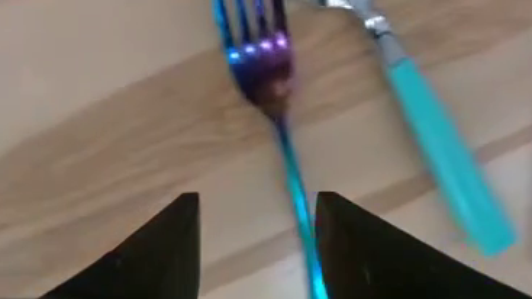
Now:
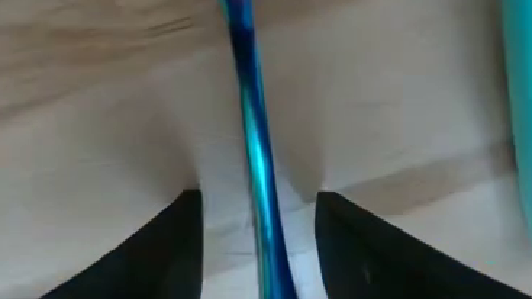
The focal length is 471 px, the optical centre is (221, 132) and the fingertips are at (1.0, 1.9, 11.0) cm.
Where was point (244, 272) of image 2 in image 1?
[292, 259]
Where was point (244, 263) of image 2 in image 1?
[290, 253]
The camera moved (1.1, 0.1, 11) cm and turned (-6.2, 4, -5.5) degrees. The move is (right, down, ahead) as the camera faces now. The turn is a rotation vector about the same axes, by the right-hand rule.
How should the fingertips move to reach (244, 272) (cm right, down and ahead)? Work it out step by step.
Match in image 1: (292, 259)
Lens distortion: small
With the camera's turn undone = (292, 259) rotated by (6.2, -4, 5.5) degrees = (248, 209)
Shift in y = 209 - 272 = -63 px
Pixels from centre = 209 - 132 = 77 px
Depth = (focal length * move down - pixels from centre * move ahead) / shift = (471 * 0.1 - 77 * 11) / (-63) = (47.1 - 847) / (-63) = -799.9 / (-63) = 12.7 cm
Right of the camera = (x - centre x) * depth / focal length = (244 - 221) * 12.7 / 471 = 0.6 cm
Down from the camera = (y - centre y) * depth / focal length = (272 - 132) * 12.7 / 471 = 3.8 cm
Offset = (right, down, depth) - fingertips = (0.6, 3.8, 12.7) - (1.0, 1.9, 11.0) = (-0.4, 1.9, 1.7) cm
Between the fingers? no
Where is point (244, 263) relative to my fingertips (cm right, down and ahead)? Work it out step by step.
Match in image 1: (290, 253)
Lens distortion: small
With the camera's turn undone = (290, 253) rotated by (6.2, -4, 5.5) degrees = (246, 204)
Shift in y = 204 - 263 = -59 px
Pixels from centre = 204 - 132 = 72 px
Depth = (focal length * move down - pixels from centre * move ahead) / shift = (471 * 0.1 - 72 * 11) / (-59) = (47.1 - 792) / (-59) = -744.9 / (-59) = 12.6 cm
Right of the camera = (x - centre x) * depth / focal length = (244 - 221) * 12.6 / 471 = 0.6 cm
Down from the camera = (y - centre y) * depth / focal length = (263 - 132) * 12.6 / 471 = 3.5 cm
Offset = (right, down, depth) - fingertips = (0.6, 3.5, 12.6) - (1.0, 1.9, 11.0) = (-0.4, 1.6, 1.6) cm
Between the fingers? no
